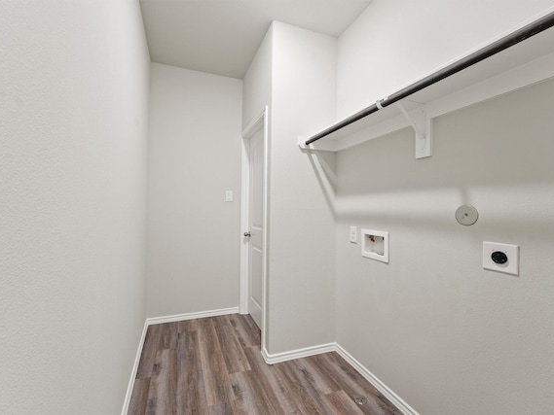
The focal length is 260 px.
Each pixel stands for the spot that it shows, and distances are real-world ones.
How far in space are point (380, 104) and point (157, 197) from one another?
2.13 m

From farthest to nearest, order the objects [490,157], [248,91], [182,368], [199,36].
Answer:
[248,91] > [199,36] > [182,368] > [490,157]

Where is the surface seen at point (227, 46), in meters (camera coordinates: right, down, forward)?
(-0.44, -1.43, 2.27)

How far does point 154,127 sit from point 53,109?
214 cm

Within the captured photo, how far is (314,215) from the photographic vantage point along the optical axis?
201 centimetres

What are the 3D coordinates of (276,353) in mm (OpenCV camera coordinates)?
(-11, 1071, 1893)

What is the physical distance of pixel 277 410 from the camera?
4.72 feet

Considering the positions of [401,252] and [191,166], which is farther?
[191,166]

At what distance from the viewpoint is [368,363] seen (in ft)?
5.70

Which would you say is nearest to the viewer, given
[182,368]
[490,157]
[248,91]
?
[490,157]

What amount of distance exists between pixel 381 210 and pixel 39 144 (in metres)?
1.63

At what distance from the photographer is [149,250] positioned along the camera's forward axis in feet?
8.15

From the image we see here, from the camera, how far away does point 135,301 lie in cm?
182

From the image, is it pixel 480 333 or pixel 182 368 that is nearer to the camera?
pixel 480 333

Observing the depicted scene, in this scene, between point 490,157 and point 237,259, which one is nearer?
point 490,157

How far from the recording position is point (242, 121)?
278 centimetres

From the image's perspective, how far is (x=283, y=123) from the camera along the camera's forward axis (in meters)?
1.94

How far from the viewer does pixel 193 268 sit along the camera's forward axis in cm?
263

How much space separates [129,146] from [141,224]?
0.82 meters

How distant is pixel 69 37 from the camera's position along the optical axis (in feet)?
2.09

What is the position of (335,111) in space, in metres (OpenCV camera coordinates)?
(0.47, -0.78, 2.11)

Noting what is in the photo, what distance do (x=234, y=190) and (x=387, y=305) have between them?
182 centimetres

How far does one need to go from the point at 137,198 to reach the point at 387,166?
172cm
